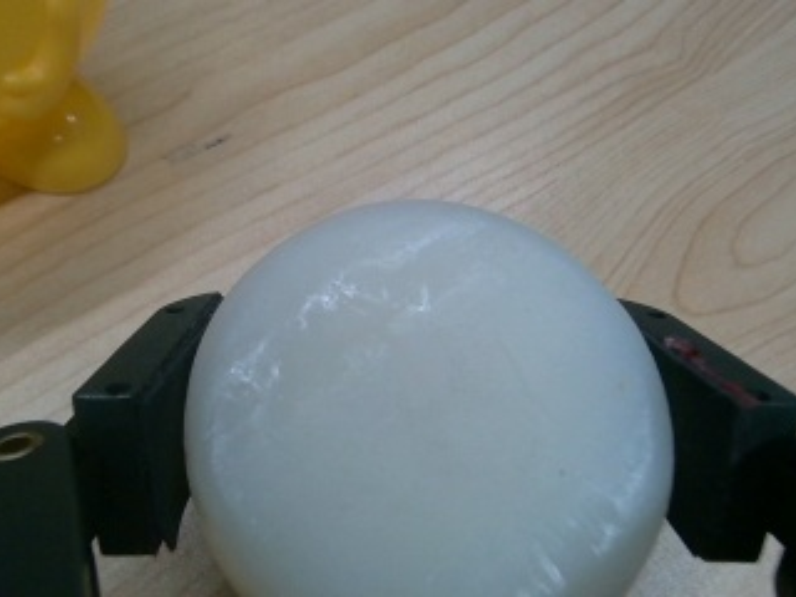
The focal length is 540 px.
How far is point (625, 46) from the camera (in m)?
0.164
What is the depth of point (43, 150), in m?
0.128
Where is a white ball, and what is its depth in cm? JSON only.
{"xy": [429, 434], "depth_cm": 6.5}
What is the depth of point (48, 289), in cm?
12.5
